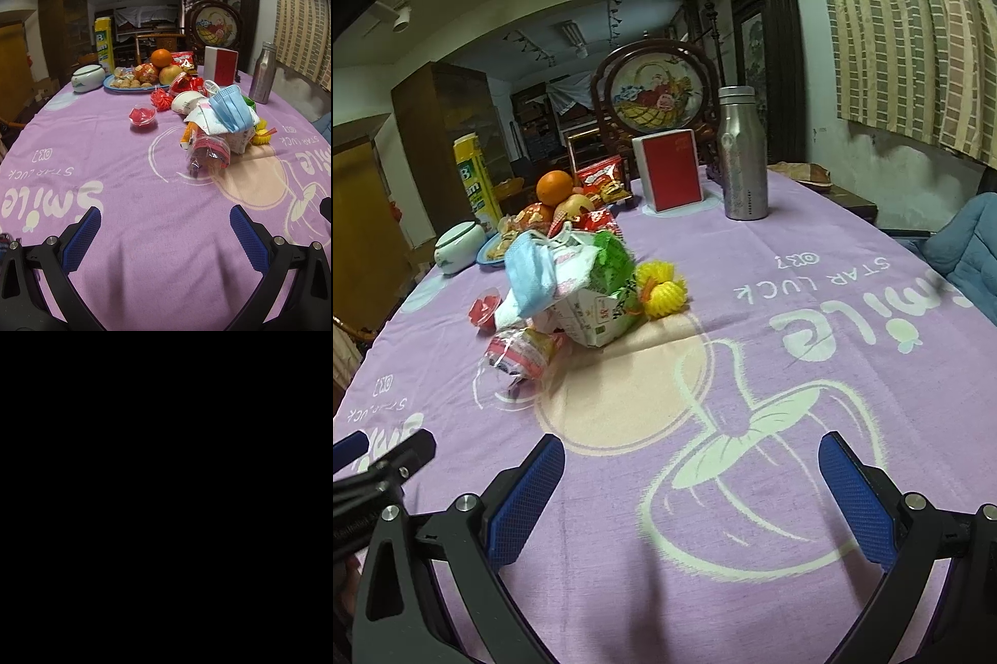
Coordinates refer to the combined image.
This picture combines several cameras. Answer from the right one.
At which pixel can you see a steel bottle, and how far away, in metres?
(743, 153), 0.386 metres

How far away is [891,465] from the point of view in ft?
0.466

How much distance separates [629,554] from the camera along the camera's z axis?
143 millimetres

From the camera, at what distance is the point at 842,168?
49.75 inches

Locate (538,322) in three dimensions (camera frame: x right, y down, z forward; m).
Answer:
(-0.105, -0.009, 0.244)

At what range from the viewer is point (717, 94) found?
52.1 cm

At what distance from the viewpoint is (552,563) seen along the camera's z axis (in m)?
0.143

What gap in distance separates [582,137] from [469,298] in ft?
3.741

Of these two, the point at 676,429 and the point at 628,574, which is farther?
the point at 676,429

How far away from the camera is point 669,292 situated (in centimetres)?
27.8

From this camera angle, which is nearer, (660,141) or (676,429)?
(676,429)

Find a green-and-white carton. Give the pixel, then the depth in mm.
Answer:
(605, 302), 259 mm

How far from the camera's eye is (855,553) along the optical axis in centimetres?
11.2

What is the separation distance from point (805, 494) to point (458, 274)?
0.730 m

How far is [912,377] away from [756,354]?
0.129 meters

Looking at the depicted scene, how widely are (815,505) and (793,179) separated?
4.871 feet

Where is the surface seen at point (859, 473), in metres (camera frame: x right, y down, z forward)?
(0.059, 0.043, 0.075)

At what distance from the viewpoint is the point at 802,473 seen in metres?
0.159

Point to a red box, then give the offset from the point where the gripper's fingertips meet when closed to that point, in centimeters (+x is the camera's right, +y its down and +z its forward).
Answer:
(673, 171), offset (-0.3, -32.8, 38.1)

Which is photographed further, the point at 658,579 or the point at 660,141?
the point at 660,141
